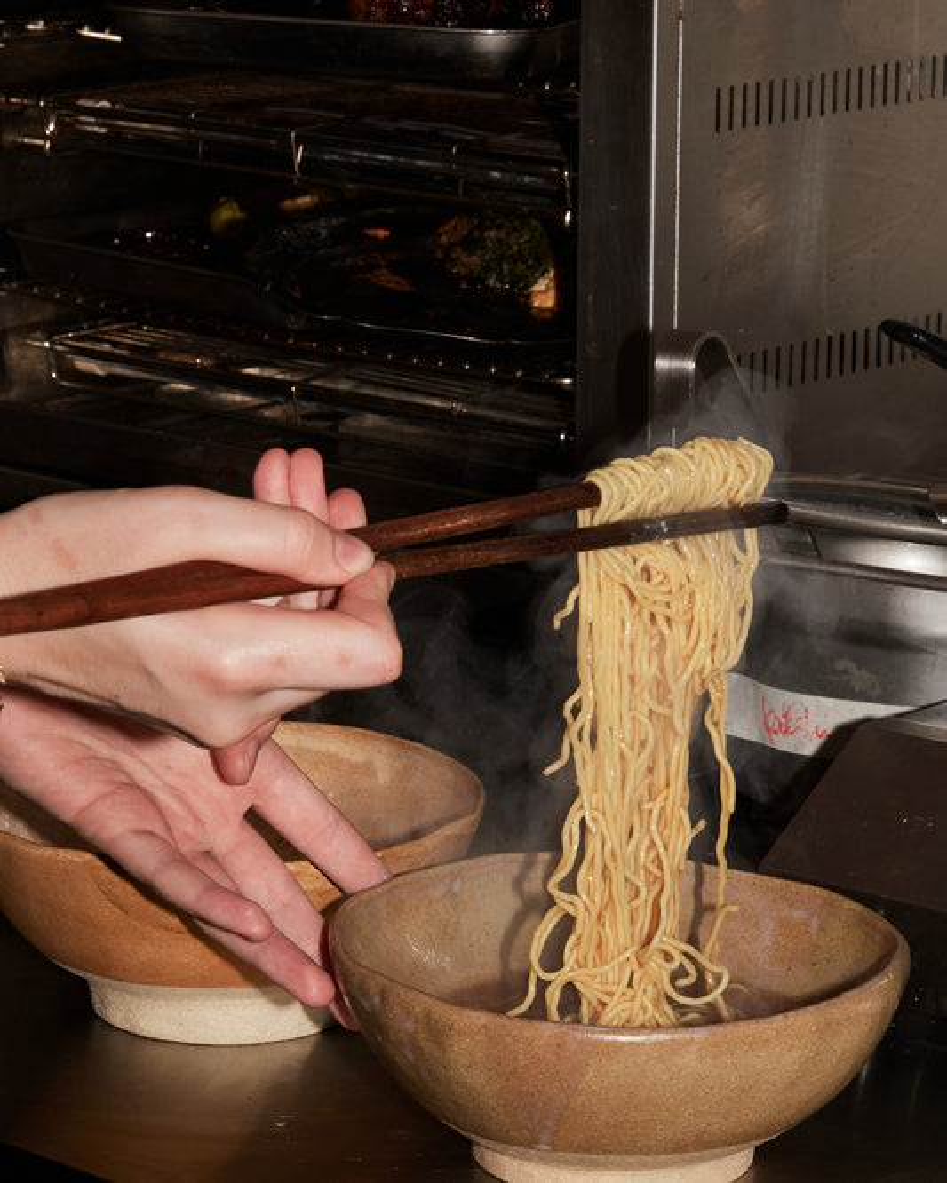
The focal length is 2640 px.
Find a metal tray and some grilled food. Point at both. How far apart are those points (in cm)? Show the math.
Metal tray: at (278, 274), depth ≈ 152.9 cm
Grilled food: at (500, 258), depth ≈ 143.1 cm
Offset in the image plane ≈ 12.8 cm
Depth offset = 152.9 - 143.1 = 9.8 cm
Total distance = √(offset in the image plane² + depth offset²) = √(12.8² + 9.8²) = 16.1 cm
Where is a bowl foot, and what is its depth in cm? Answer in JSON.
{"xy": [608, 1167], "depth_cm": 84.6}
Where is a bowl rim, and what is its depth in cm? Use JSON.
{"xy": [628, 1032], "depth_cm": 80.6}
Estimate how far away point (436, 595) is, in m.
1.491
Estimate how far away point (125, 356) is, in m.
1.689
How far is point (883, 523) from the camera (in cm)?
100.1
